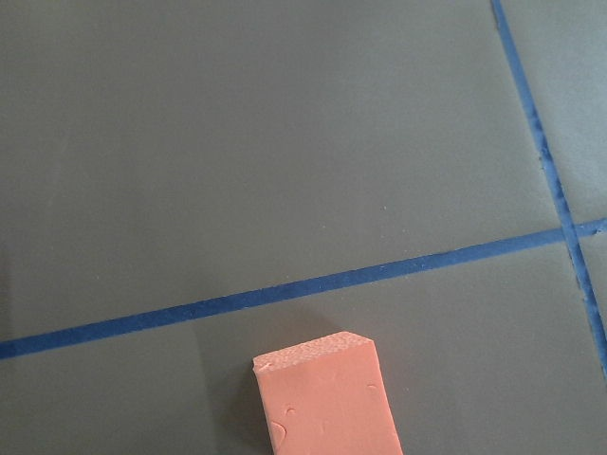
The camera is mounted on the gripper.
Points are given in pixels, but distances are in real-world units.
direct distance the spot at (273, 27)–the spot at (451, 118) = 140 millimetres.
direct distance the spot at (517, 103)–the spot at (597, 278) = 137 millimetres.
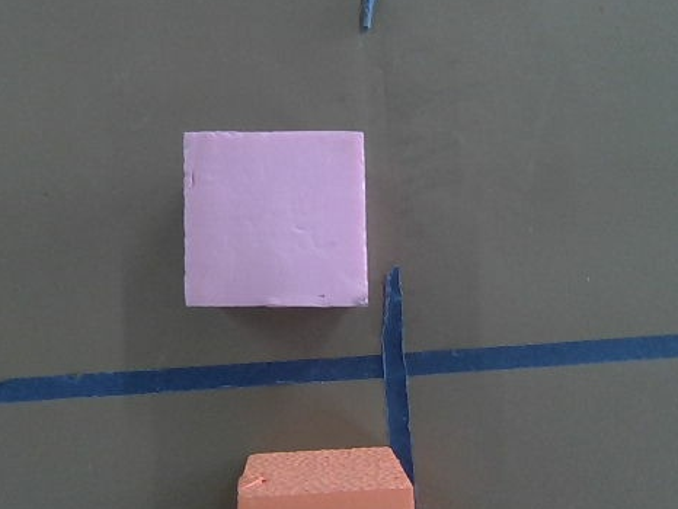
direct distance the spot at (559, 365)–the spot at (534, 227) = 61 millimetres.
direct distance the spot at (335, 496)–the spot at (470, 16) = 210 millimetres.
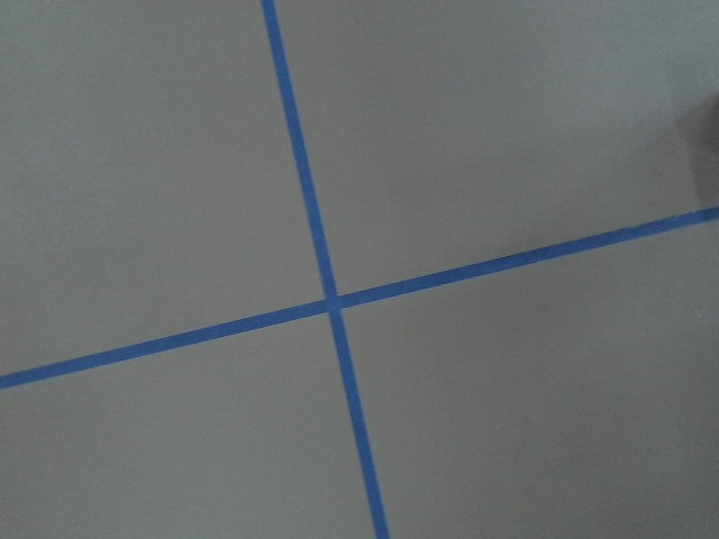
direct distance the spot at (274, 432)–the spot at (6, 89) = 342 millimetres.
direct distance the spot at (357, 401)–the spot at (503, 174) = 207 millimetres.
